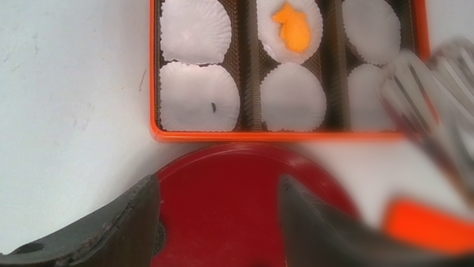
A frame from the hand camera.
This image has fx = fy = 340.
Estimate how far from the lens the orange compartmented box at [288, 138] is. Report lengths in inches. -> About 13.9 inches.
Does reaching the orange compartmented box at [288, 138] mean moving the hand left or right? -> Right, as far as I can tell.
